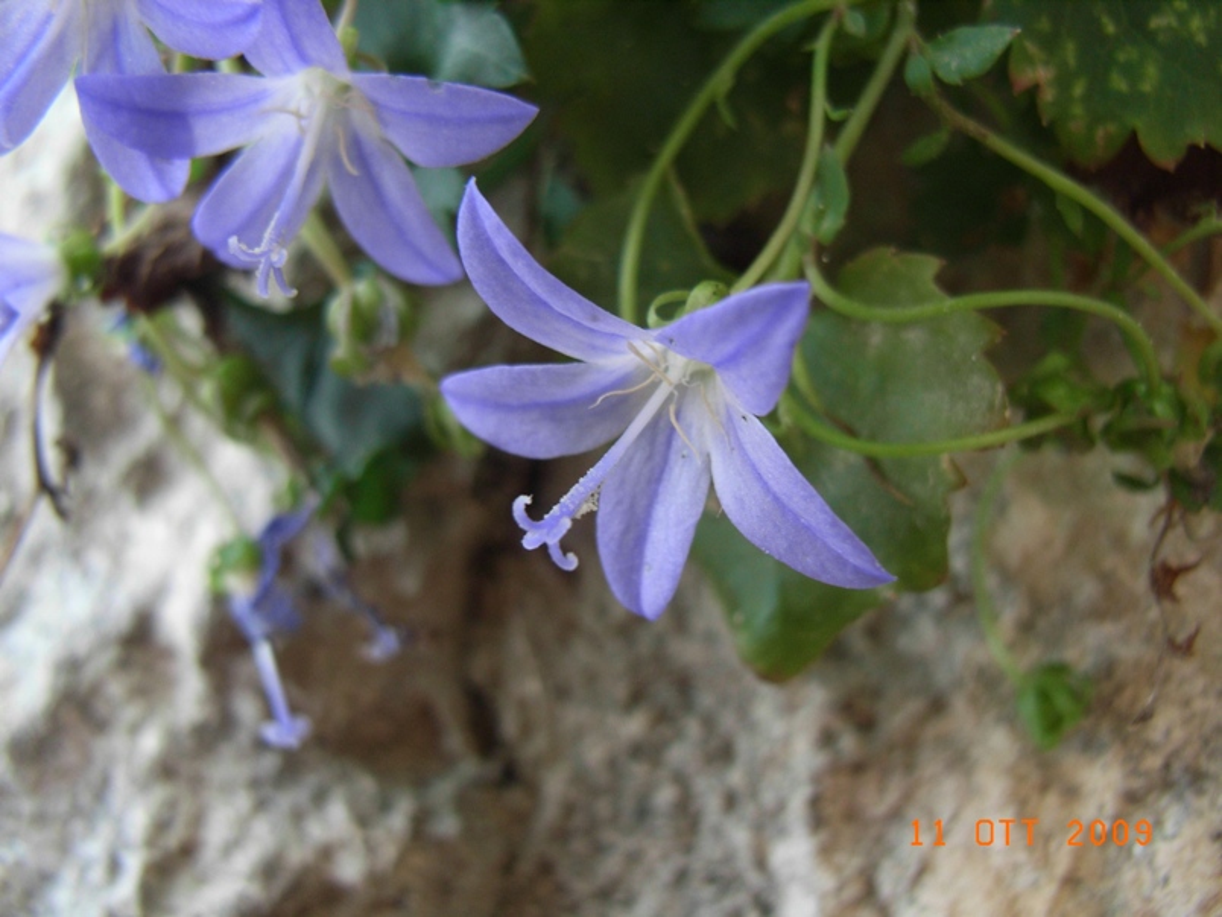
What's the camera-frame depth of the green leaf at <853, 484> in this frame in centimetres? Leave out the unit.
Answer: 11.0
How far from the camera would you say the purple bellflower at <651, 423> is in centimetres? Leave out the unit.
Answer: 10.3
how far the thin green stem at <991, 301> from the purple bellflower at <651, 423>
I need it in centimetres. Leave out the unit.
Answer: 2.5
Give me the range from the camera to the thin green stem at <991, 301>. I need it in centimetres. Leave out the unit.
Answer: 10.1
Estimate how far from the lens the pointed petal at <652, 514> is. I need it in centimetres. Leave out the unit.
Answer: 10.1
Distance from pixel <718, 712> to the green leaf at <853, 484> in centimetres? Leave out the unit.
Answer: 3.5
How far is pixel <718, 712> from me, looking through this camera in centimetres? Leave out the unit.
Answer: 13.6
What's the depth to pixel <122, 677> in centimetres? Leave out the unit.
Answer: 13.8
